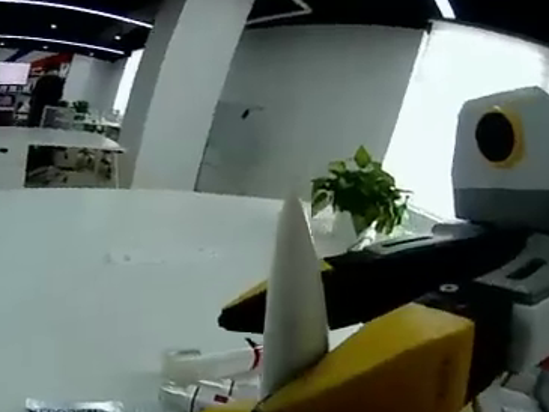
I'm checking: the white table at (x=63, y=296) further than 0.17 meters from the camera? yes
How far back from the lens is pixel (x=217, y=212) in metres? 1.16
How far into the scene is the potted plant at (x=361, y=194), counting from the camera in metres? 1.13
Can you estimate how far pixel (x=217, y=212) is from the white table at (x=63, y=296) in metres? 0.76
